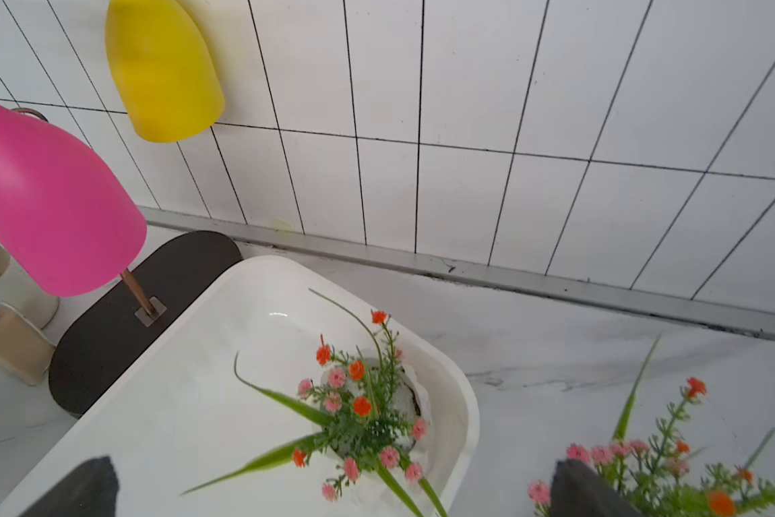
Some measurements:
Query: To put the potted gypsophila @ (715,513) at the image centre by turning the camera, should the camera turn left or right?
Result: Right
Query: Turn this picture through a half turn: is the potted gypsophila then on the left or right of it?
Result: Left
